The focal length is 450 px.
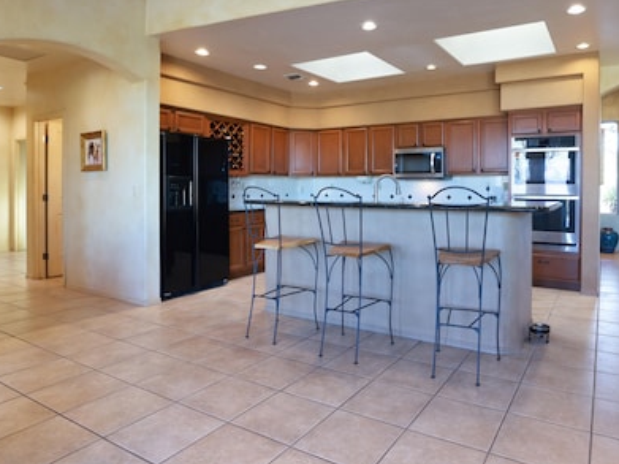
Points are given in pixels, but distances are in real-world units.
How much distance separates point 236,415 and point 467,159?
4603mm

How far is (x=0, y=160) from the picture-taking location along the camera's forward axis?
356 inches

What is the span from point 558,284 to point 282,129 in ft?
14.8

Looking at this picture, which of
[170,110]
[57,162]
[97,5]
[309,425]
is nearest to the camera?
[309,425]

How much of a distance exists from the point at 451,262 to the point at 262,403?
1452mm

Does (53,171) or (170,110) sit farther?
(53,171)

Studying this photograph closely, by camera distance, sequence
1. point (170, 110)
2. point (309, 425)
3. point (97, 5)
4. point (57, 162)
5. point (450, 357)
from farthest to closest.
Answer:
point (57, 162) > point (170, 110) > point (97, 5) > point (450, 357) > point (309, 425)

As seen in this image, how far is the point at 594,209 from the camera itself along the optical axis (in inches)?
186

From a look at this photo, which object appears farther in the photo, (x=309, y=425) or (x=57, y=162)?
(x=57, y=162)

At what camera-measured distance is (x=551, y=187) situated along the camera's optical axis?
501 cm

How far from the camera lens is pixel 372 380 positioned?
9.56ft

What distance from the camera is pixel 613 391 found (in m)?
2.59

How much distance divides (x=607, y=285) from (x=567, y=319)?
1.80 meters

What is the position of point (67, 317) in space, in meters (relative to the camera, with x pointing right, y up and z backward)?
(-2.22, -0.77, -4.55)

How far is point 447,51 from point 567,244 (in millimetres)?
2626

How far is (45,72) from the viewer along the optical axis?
5930 mm

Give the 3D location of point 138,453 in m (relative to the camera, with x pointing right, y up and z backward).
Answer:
(-0.76, -1.00, -2.26)

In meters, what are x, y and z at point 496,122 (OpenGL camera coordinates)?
(2.49, 1.46, -5.61)

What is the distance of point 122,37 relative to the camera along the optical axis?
4.34 m

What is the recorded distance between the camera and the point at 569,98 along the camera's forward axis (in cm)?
475

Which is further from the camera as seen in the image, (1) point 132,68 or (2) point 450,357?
(1) point 132,68

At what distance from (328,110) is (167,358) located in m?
4.81

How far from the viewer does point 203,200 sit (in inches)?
212
